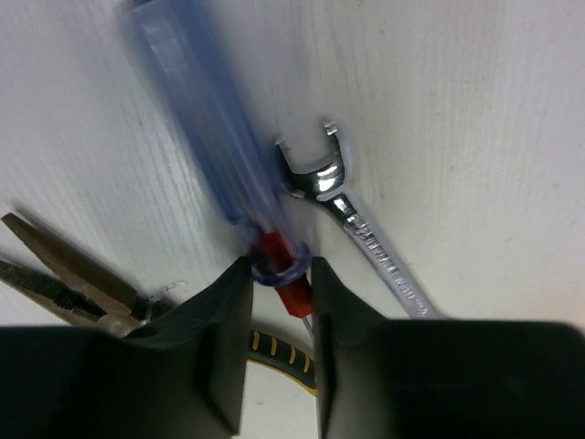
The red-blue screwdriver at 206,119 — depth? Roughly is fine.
5 inches.
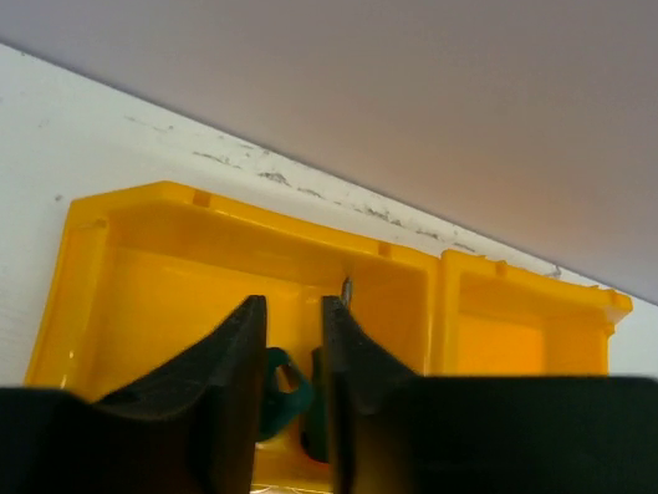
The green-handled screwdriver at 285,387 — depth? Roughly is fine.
9 inches.
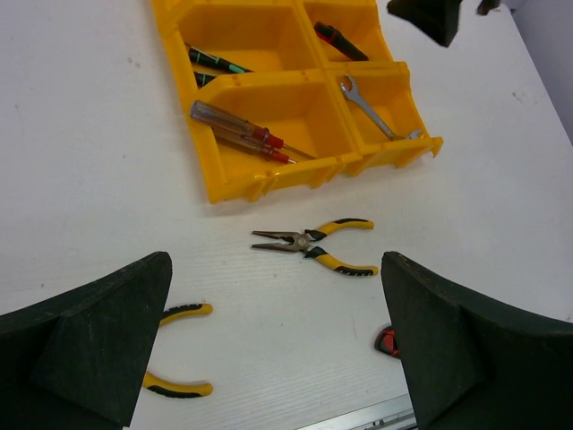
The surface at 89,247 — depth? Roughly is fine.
14 inches.
